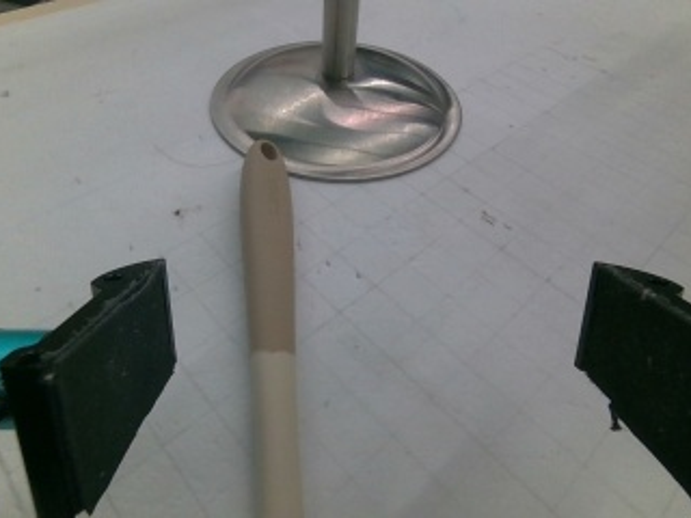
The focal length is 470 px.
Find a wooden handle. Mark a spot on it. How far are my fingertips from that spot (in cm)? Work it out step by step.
Where the fingertips would meet: pixel (368, 290), depth ≈ 11.4 cm
Wooden handle: pixel (266, 210), depth ≈ 20.0 cm
Ahead = object depth - fingertip depth = 20.0 - 11.4 = 8.6 cm
Right of the fingertips ≈ -3.6 cm
Down from the fingertips ≈ -2.8 cm
Distance = √(ahead² + right² + down²) = √(8.6² + (-3.6)² + (-2.8)²) = 9.7 cm
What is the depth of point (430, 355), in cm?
17.6
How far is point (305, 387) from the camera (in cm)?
16.6
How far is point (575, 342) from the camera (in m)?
0.18
